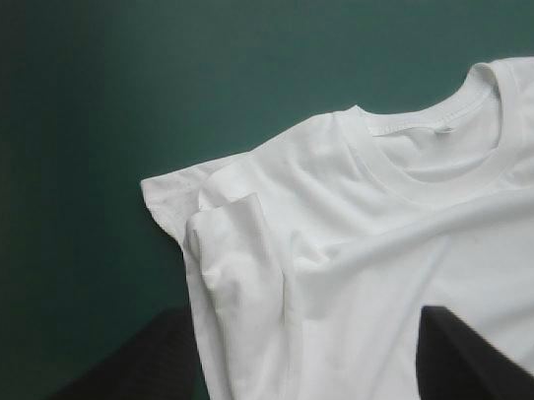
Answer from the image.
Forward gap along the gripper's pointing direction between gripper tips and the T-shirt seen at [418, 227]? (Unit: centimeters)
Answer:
27.5 cm
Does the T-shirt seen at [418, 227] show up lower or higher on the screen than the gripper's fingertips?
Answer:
Higher
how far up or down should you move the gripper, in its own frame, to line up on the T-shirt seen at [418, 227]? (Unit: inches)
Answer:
Down by 3.3 in
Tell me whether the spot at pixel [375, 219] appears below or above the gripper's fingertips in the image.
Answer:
Above
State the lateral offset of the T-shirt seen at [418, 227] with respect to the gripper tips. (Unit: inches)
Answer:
Right by 3.7 in
